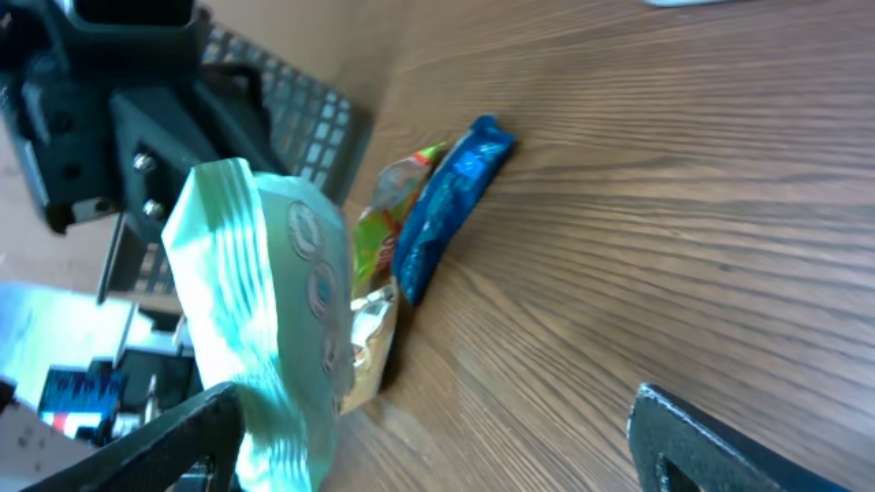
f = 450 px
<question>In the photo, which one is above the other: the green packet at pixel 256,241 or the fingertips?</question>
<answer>The green packet at pixel 256,241</answer>
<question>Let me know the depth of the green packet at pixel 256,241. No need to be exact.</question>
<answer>Approx. 87 mm</answer>
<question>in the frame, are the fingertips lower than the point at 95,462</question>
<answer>No</answer>
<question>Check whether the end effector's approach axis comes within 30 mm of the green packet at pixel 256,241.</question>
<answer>No</answer>
